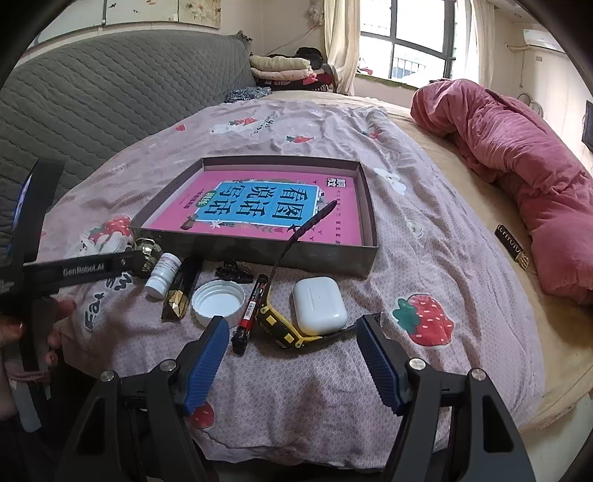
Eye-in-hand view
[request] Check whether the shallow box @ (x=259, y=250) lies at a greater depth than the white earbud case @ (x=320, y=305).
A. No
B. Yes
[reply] B
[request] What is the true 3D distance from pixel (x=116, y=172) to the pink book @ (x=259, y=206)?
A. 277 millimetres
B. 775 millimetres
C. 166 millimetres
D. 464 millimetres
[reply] D
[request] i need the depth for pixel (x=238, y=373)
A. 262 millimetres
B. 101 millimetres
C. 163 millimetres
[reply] C
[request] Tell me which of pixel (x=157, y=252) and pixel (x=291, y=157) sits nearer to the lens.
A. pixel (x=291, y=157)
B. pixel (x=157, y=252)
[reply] B
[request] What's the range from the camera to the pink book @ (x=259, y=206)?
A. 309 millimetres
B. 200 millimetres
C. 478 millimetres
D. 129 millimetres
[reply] A
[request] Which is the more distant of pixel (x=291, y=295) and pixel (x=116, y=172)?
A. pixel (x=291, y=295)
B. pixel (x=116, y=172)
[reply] B
